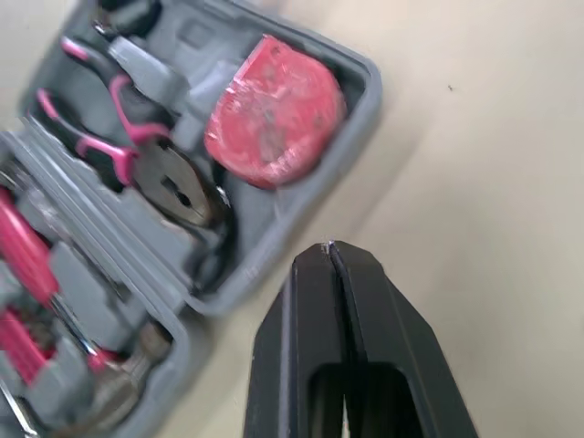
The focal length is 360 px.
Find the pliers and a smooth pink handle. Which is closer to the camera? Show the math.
Pliers: pixel (165, 177), depth ≈ 16.8 cm
Smooth pink handle: pixel (25, 253), depth ≈ 19.6 cm
Comparison: 16.8 < 19.6
Closer to the camera: pliers
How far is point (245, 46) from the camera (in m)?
0.17
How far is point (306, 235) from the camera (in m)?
0.16
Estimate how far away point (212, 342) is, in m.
0.16
